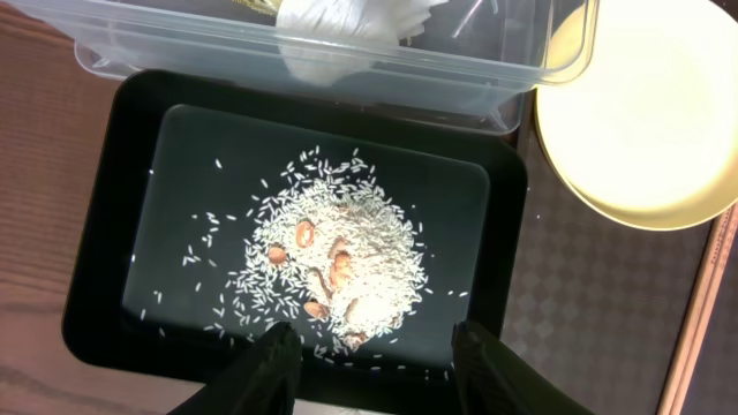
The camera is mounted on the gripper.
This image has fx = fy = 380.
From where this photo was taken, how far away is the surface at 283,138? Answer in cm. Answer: 27.4 cm.
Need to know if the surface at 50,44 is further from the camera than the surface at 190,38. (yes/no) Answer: Yes.
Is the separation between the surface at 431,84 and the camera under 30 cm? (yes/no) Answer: Yes.
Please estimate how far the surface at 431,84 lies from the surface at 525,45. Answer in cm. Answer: 10.9 cm.
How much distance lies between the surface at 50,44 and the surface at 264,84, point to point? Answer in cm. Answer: 16.3 cm.
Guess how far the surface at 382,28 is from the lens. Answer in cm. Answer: 24.7 cm.
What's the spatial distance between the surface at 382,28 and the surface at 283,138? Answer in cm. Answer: 10.3 cm.
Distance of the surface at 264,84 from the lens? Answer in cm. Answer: 25.7 cm.
